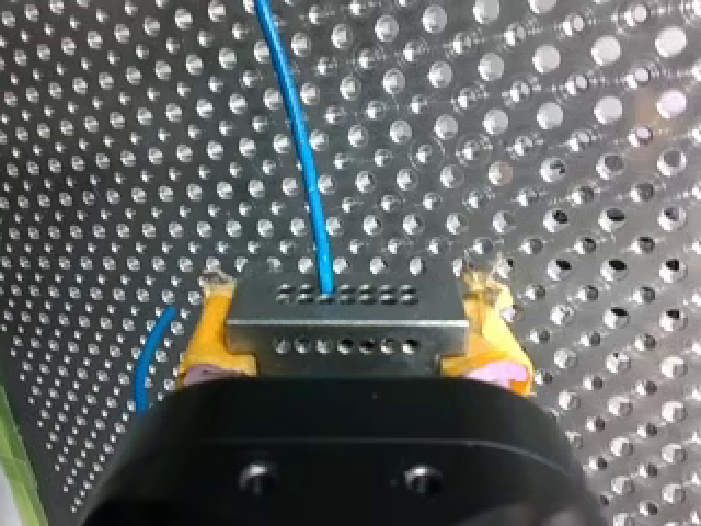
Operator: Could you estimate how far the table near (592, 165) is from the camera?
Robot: Roughly 24.3 cm.
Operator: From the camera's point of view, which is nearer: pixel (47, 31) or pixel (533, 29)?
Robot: Pixel (533, 29).
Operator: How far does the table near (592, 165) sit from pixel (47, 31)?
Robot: Roughly 28.3 cm.
